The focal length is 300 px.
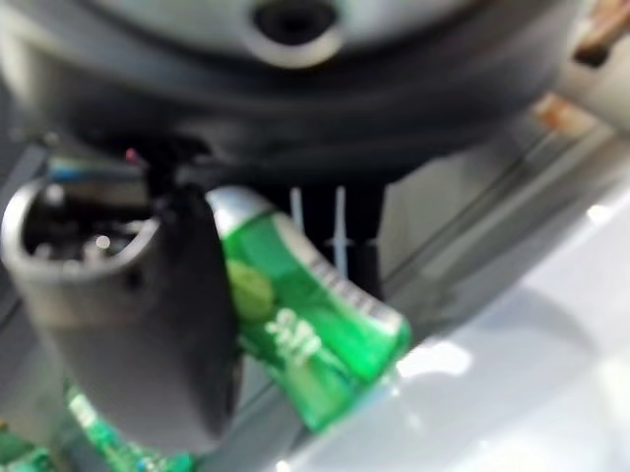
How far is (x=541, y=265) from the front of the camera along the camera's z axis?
0.270ft

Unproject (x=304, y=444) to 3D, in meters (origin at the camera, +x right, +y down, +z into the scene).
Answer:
(-0.003, 0.063, 0.094)

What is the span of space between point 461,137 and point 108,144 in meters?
0.069

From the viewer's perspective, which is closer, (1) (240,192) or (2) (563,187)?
(1) (240,192)

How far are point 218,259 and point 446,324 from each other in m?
0.069

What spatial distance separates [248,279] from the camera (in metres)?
0.081

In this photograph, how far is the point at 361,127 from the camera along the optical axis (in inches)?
2.23

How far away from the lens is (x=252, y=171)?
0.239ft

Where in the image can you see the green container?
(315, 334)

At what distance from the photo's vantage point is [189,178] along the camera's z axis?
0.068 metres

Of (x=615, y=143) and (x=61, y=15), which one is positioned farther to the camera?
(x=615, y=143)

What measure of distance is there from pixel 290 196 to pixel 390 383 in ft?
0.215

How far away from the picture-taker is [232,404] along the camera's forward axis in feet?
0.249

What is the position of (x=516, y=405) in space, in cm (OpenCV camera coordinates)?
(5.7, 4.5, 8.4)

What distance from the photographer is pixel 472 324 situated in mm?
86

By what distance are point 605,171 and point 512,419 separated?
0.104 metres

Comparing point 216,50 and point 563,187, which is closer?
point 216,50

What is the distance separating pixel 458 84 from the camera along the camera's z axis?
5.2 centimetres
